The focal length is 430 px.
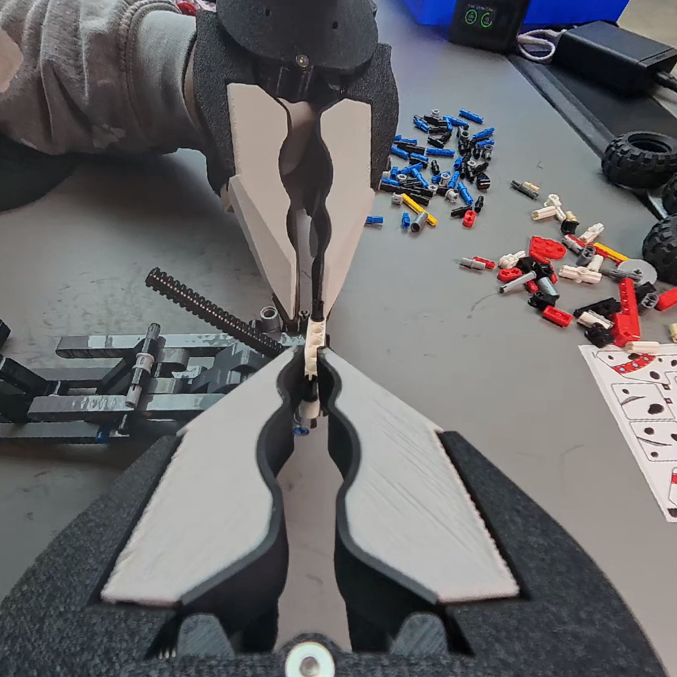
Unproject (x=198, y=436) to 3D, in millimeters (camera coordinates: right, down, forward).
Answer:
(-31, 23, 91)

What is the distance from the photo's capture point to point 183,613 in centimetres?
5.6

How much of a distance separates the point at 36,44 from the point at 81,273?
0.461 feet

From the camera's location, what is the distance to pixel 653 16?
116.01 inches

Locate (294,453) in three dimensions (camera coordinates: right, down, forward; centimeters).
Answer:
(-2.3, 6.0, 20.7)

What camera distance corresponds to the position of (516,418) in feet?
0.762

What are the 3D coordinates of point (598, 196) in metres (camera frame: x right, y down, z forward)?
(0.207, -0.107, 0.376)

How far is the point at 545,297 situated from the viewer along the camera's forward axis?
11.15 inches

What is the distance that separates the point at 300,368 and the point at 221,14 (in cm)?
16.3

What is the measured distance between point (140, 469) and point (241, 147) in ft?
0.493

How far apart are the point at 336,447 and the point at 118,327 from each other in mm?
198

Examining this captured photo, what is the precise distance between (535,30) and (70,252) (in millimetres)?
571

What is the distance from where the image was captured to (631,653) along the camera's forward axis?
5.4cm

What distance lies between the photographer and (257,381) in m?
0.112

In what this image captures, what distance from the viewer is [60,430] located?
0.598 ft

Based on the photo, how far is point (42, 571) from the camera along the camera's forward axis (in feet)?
0.195

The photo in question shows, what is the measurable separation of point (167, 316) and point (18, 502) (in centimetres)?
12.5

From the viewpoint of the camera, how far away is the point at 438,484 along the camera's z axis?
81mm
